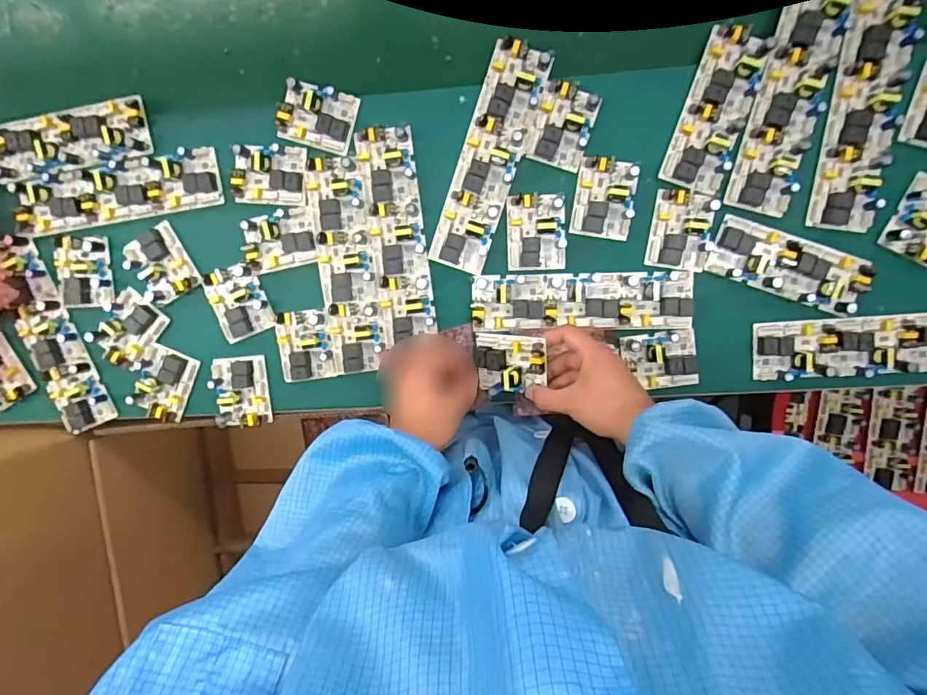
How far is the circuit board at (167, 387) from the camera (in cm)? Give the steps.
Opposite edges: (176, 350), (149, 418)
Actual size ≈ 8.6 cm
Apparent size = √((176 − 149)² + (418 − 350)²) = 73 px
Focal length ≈ 530 px
Depth = focal length × actual size / apparent size = 530 × 8.6 / 73 = 62.4 cm
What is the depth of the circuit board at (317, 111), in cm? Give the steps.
Opposite edges: (277, 106), (354, 127)
Actual size ≈ 8.6 cm
Apparent size = √((354 − 277)² + (127 − 106)²) = 80 px
Depth = focal length × actual size / apparent size = 530 × 8.6 / 80 = 57.0 cm
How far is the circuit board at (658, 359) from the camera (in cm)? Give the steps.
Opposite edges: (618, 352), (696, 352)
Actual size ≈ 8.5 cm
Apparent size = 696 − 618 = 78 px
Depth = focal length × actual size / apparent size = 530 × 8.5 / 78 = 57.8 cm
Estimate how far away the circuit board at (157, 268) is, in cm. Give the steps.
Opposite edges: (140, 234), (179, 298)
Actual size ≈ 8.5 cm
Apparent size = √((179 − 140)² + (298 − 234)²) = 75 px
Depth = focal length × actual size / apparent size = 530 × 8.5 / 75 = 60.1 cm
